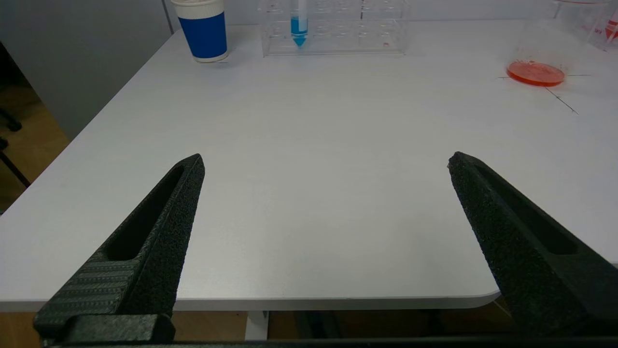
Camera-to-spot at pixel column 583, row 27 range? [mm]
378 mm
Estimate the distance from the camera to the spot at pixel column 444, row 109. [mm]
386 mm
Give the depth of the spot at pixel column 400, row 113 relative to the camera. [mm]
382 mm
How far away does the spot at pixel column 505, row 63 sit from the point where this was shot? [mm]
481 mm
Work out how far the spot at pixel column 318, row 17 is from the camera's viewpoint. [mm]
523 mm
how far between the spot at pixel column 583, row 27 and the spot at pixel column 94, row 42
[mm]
937 mm
